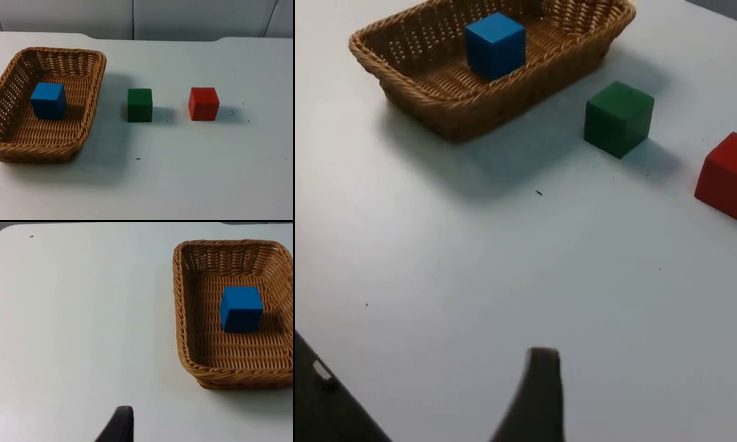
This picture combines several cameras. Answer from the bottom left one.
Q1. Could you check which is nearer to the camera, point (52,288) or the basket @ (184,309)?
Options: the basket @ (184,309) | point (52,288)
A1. the basket @ (184,309)

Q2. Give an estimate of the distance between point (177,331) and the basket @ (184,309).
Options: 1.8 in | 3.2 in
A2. 1.8 in

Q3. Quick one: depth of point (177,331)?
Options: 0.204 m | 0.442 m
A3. 0.442 m

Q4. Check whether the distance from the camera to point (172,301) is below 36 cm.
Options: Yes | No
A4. No

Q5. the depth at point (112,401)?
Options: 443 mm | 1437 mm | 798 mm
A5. 443 mm

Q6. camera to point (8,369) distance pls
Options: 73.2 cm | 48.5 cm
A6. 48.5 cm

